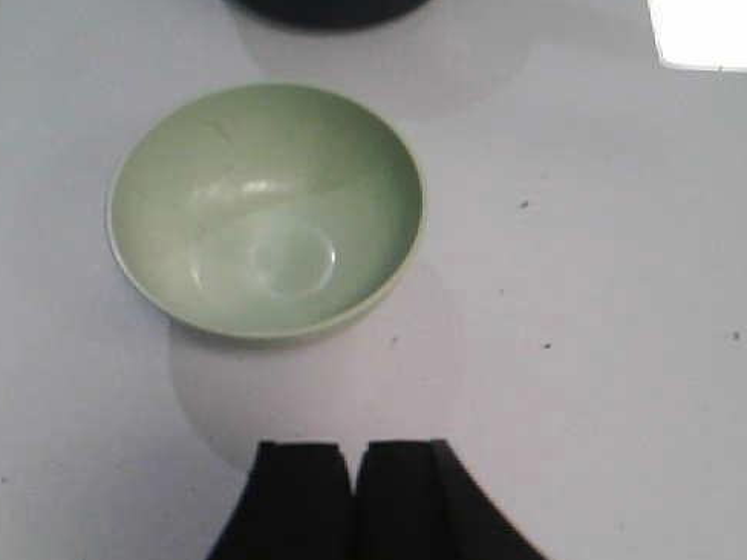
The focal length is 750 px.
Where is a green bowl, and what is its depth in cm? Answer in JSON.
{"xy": [264, 210], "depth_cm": 39.2}
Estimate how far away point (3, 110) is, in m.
0.420
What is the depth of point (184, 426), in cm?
33.4
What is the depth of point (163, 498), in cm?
31.9
